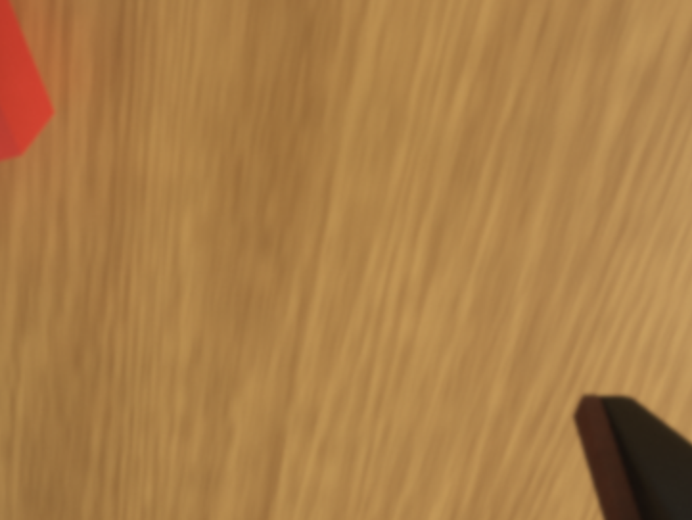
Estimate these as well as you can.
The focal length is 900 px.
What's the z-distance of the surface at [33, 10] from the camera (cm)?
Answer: 13.1 cm
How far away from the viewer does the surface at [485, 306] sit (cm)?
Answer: 15.8 cm
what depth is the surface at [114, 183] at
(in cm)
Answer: 14.5 cm
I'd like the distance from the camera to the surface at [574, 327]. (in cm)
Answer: 16.0 cm
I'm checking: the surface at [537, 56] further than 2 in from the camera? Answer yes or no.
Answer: yes
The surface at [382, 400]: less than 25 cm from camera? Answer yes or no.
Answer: yes
